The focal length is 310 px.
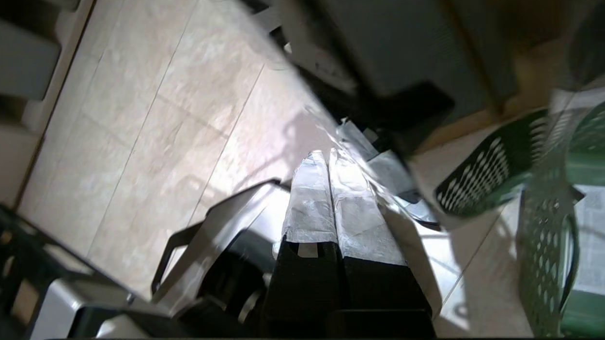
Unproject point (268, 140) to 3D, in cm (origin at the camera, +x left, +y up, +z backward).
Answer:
(9.4, 8.0, -86.3)

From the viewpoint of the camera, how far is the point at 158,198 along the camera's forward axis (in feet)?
3.31

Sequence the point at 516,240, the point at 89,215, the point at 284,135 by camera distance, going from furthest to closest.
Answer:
the point at 89,215 → the point at 284,135 → the point at 516,240

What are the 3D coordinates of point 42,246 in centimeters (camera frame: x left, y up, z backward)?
(32.6, -9.7, -39.0)

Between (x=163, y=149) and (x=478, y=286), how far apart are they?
0.94m

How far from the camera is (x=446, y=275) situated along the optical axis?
0.66 meters

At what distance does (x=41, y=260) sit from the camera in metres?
0.38

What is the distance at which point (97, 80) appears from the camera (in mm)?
1175

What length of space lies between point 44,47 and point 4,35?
0.11 m

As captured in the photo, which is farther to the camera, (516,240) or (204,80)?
(204,80)

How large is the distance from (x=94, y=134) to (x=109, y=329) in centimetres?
105.3

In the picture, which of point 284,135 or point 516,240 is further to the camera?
point 284,135

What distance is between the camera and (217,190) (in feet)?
3.01

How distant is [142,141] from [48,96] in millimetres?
533

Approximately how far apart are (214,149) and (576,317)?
0.90 m

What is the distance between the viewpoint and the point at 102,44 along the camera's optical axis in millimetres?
1178

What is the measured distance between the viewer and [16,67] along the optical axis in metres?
1.11

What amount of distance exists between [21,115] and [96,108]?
34.4 cm

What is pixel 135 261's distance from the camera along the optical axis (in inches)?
40.48

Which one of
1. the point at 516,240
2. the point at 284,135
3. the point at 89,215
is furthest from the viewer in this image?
the point at 89,215

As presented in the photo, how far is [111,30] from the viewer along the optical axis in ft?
3.80

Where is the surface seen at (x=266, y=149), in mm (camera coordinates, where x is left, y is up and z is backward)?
(98, 56, -862)
